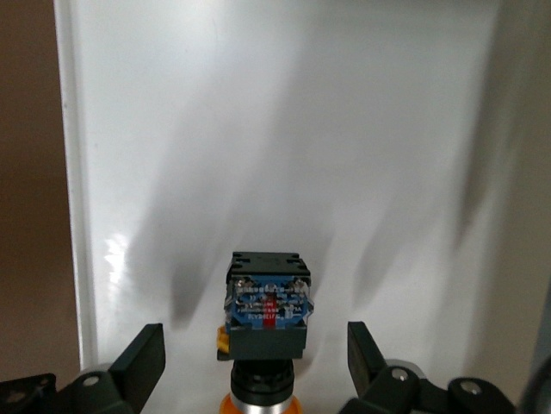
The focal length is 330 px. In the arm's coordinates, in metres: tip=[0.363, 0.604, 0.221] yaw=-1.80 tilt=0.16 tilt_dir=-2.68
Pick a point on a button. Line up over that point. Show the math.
Button: at (265, 306)
Where the gripper would land: (255, 329)
Offset right in the image ≈ 0.004 m
Offset up in the image ≈ 0.012 m
Image right, in the arm's axes = (cos(yaw), sin(yaw)) = (cos(-1.80), sin(-1.80)) = (-0.227, -0.974)
Image up, in the arm's axes = (-sin(yaw), cos(yaw)) = (0.974, -0.227)
Move = offset right × image right + offset up × image up = 0.004 × (-0.227, -0.974) + 0.012 × (0.974, -0.227) = (0.011, -0.007) m
Target = tip + move = (0.363, 0.604) + (0.011, -0.007) = (0.374, 0.597) m
Distance to move = √(0.011² + (-0.007)²) = 0.013 m
Lined up before moving (within 0.02 m)? 0.013 < 0.02, so yes
